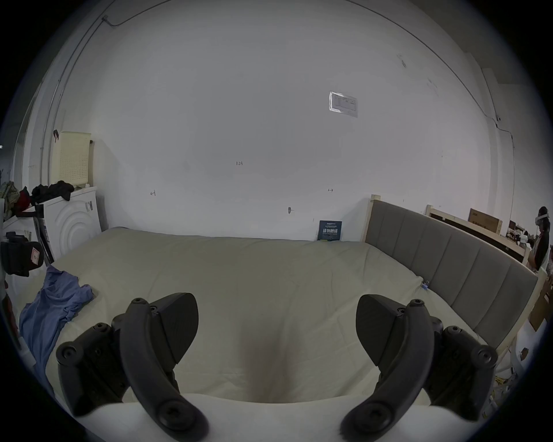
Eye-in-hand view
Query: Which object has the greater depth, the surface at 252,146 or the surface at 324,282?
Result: the surface at 252,146
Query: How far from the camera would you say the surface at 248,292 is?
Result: 21.1 inches
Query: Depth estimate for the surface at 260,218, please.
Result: 41.8 inches
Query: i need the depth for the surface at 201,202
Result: 39.3 inches
